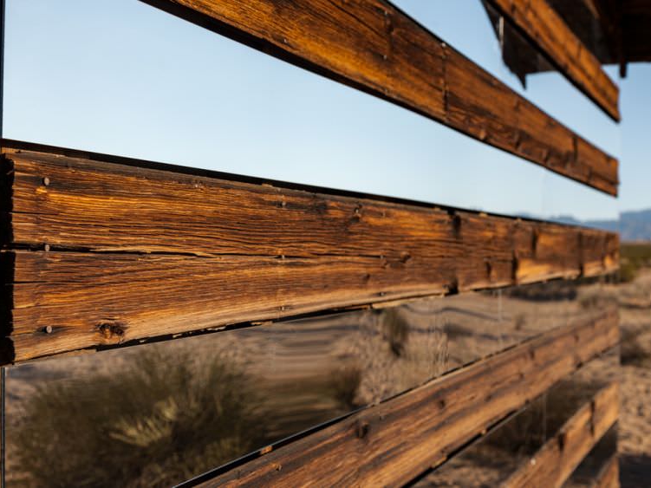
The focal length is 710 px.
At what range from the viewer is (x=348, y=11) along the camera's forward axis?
4.83ft

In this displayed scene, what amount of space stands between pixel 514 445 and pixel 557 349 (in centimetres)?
79

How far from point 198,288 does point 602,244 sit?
3.79m

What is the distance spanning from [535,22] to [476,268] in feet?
4.26

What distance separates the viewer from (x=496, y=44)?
2.49 metres

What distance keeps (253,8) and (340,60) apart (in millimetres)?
304

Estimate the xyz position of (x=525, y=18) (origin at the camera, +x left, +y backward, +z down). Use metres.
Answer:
(-0.78, -2.78, -0.88)

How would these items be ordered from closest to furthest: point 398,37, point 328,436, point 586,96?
point 328,436 < point 398,37 < point 586,96

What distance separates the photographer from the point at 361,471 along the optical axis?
1564mm

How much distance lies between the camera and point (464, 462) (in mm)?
2178

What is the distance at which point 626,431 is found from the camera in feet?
28.7

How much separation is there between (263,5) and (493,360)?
163cm

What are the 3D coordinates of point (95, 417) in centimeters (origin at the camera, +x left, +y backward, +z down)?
(29, -88, 22)

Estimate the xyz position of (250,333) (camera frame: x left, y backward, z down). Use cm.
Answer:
(13, -119, 15)

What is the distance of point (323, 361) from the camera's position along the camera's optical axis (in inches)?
55.0

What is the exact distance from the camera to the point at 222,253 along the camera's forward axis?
112cm

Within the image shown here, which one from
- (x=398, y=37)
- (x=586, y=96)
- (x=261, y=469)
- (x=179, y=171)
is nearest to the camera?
(x=179, y=171)

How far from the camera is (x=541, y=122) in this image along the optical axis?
298 cm

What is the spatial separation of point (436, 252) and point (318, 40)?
75 cm

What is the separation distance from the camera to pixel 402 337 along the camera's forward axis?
5.78 feet

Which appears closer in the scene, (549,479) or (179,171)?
(179,171)

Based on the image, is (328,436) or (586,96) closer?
(328,436)
